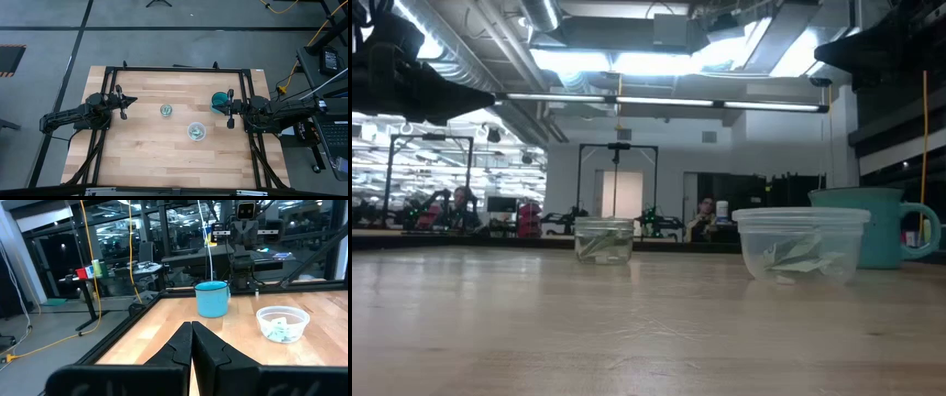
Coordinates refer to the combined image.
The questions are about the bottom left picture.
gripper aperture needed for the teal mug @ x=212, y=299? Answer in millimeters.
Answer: about 102 millimeters
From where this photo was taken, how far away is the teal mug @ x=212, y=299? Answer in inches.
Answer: about 21.1 inches
